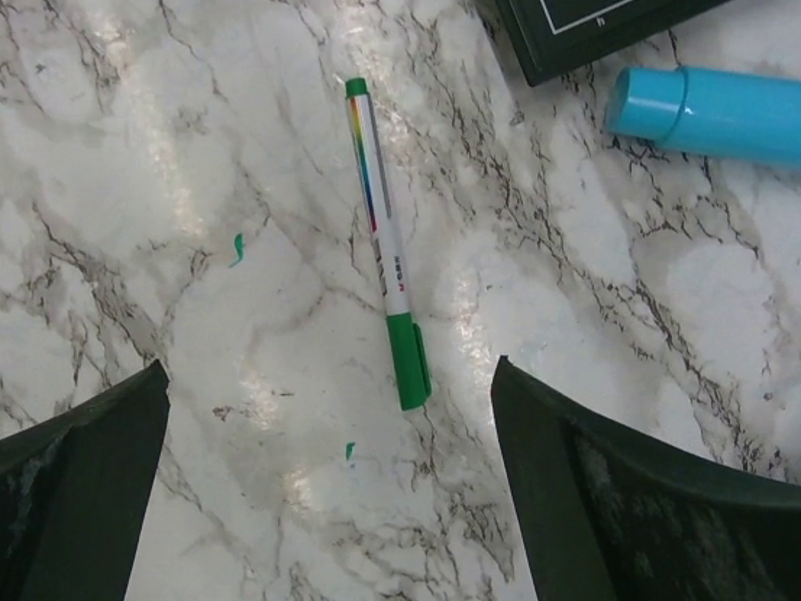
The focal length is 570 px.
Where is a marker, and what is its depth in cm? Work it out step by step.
Location: (413, 383)
Edges: (358, 79), (418, 407)
Apparent span = sqrt((418 - 358)^2 + (407 - 79)^2) = 333 px
Actual span ≈ 14.2 cm
Distance = focal length * actual span / apparent span = 570 * 14.2 / 333 = 24.3 cm
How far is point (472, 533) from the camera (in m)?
0.261
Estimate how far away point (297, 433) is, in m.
0.260
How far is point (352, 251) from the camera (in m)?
0.251
